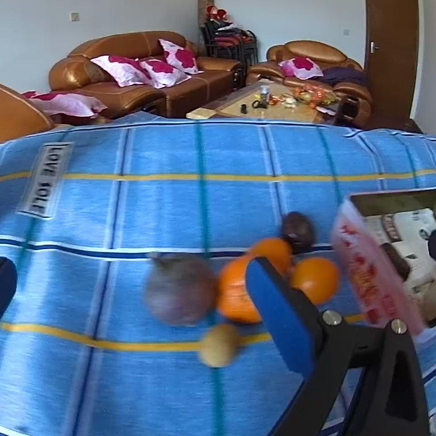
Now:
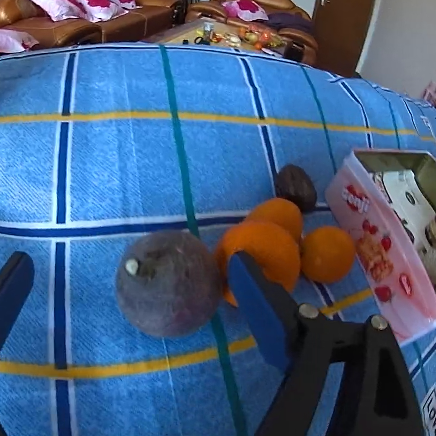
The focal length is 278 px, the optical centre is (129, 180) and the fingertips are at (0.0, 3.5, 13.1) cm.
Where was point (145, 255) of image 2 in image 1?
[160, 263]
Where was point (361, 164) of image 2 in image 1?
[355, 207]
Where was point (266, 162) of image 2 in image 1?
[274, 211]
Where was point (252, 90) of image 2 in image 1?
[268, 154]
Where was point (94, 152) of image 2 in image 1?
[139, 202]
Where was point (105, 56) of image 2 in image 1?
[152, 131]
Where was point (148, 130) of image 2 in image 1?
[180, 188]
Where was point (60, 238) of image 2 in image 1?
[109, 258]
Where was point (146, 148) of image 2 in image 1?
[177, 200]
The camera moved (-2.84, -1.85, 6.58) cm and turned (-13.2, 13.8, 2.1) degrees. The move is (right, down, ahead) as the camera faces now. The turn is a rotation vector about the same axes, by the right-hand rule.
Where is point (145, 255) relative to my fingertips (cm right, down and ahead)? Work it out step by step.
In image 1: (160, 263)
Lens distortion: small
With the camera's turn undone = (160, 263) rotated by (13.2, -13.8, -2.1) degrees = (94, 197)
Shift in y = 197 − 255 = -58 px
Pixels from centre = 197 − 180 = 17 px
Depth = (focal length × move down − pixels from centre × move ahead) ÷ shift = (278 × (-1.85) − 17 × 6.58) ÷ (-58) = (-514.3 − 111.86) ÷ (-58) = -626.16 ÷ (-58) = 10.8 cm
Right of the camera = (x − centre x) × depth ÷ focal length = (145 − 129) × 10.8 ÷ 278 = 0.6 cm
Down from the camera = (y − centre y) × depth ÷ focal length = (255 − 180) × 10.8 ÷ 278 = 2.9 cm
From the fingertips = (right, down, depth) − fingertips = (0.6, 2.9, 10.8) − (0.0, 3.5, 13.1) = (0.6, -0.6, -2.3) cm
Is that point where the fingertips would close? maybe
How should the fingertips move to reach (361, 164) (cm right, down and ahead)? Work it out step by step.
In image 1: (355, 207)
Lens distortion: too large to triangulate
Depth ≈ 14.8 cm
Right of the camera ≈ 16.7 cm
Down from the camera ≈ -1.1 cm
From the fingertips = (right, down, depth) − fingertips = (16.7, -1.1, 14.8) − (0.0, 3.5, 13.1) = (16.7, -4.6, 1.7) cm
Is that point where the fingertips would close? no
